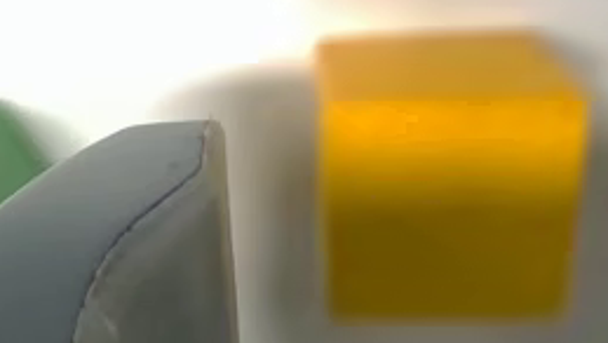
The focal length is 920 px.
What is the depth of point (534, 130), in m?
0.139
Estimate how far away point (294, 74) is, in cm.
18.0
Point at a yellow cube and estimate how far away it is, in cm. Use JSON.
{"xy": [451, 132], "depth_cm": 14.0}
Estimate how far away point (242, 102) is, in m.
0.183
